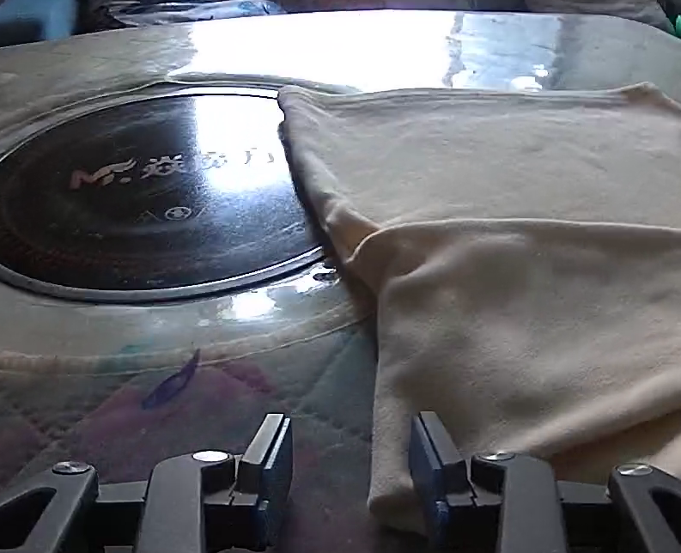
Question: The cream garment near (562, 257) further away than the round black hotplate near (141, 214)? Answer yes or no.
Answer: No

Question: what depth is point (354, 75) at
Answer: Approximately 45.4 centimeters.

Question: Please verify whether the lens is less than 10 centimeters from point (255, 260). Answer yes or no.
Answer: No

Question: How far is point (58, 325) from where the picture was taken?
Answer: It's 21.5 centimeters away.

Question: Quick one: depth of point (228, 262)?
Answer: Somewhere near 25.6 centimeters.

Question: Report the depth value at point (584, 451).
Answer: That's 16.0 centimeters.

